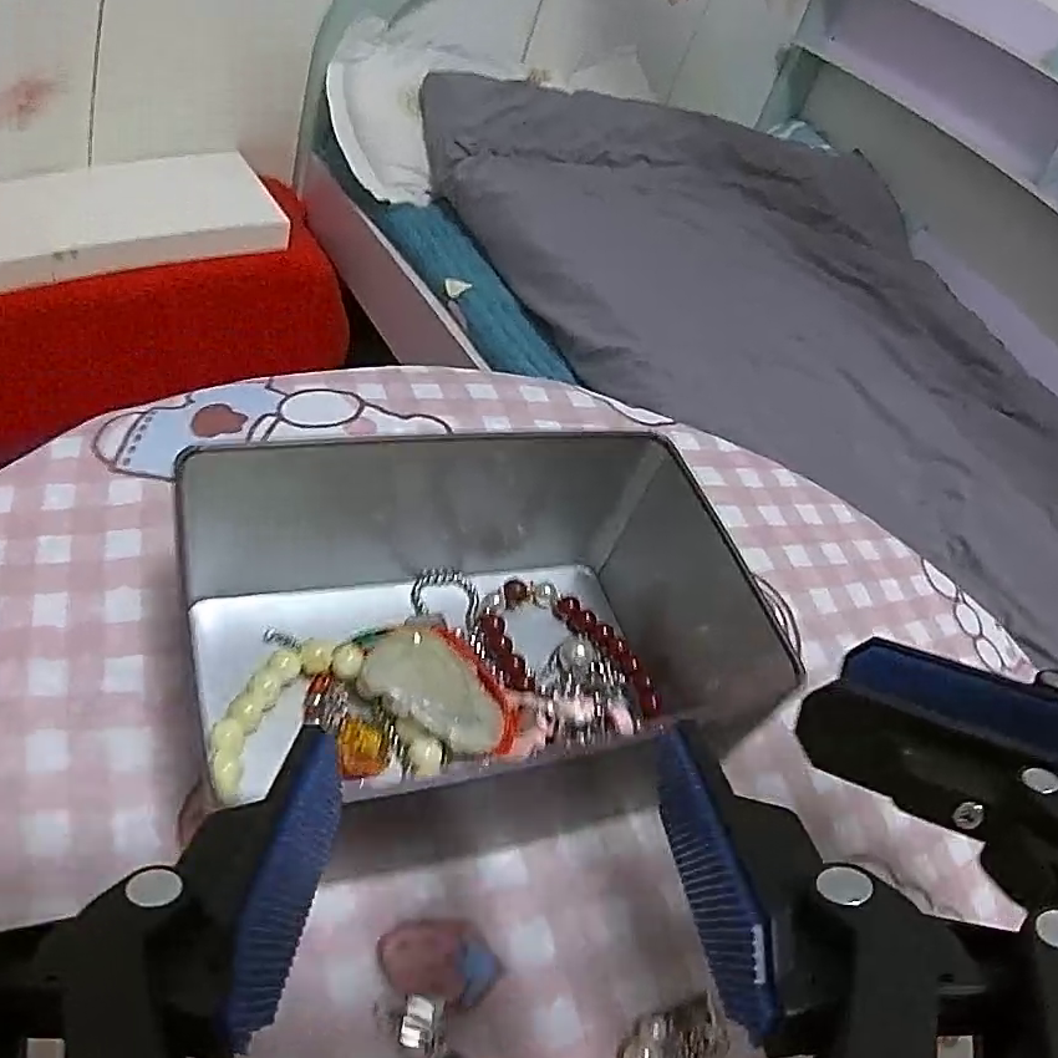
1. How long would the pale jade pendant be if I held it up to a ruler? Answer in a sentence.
The longest visible dimension of the pale jade pendant is 4.3 centimetres.
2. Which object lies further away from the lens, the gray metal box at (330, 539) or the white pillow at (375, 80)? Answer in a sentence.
Measured from the camera, the farther of the gray metal box at (330, 539) and the white pillow at (375, 80) is the white pillow.
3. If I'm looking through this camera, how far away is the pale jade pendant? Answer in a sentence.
The distance between the lens and the pale jade pendant is 20.8 centimetres.
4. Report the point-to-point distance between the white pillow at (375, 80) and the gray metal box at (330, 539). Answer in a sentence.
The white pillow at (375, 80) and the gray metal box at (330, 539) are 114.2 centimetres apart.
